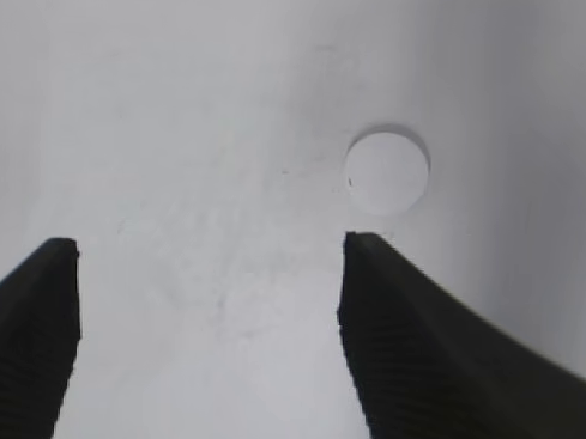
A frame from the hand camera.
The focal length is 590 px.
The white round cap has a depth from the camera of twenty-eight centimetres.
Relative to the gripper, the white round cap is on the right.
